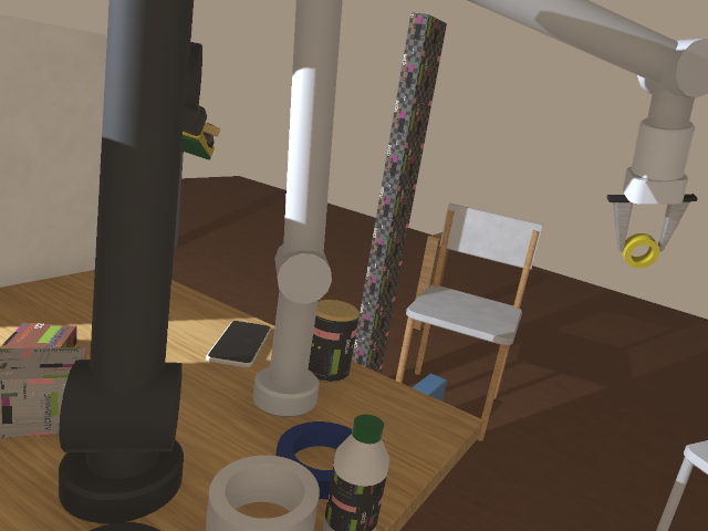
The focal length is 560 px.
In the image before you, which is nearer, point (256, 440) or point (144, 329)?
point (144, 329)

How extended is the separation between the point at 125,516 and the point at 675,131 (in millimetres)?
764

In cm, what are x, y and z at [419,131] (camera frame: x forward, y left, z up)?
(208.5, -25.0, 50.8)

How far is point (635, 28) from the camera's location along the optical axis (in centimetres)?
63.8

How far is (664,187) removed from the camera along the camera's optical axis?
72.9 cm

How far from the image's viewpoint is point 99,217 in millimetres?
519

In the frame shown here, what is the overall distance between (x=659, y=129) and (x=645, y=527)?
5.619 ft

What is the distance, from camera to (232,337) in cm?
93.3

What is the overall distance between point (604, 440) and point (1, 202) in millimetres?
2340

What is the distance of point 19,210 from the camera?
99.6 centimetres

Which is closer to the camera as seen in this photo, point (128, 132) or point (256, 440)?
point (128, 132)

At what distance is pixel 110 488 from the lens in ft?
1.790

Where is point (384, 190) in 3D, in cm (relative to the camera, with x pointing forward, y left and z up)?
(211.0, -11.7, 28.4)

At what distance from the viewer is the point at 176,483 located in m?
0.587

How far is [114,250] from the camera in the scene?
51.1 cm

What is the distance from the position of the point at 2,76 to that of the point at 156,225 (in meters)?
0.600

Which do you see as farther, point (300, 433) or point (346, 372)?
point (346, 372)
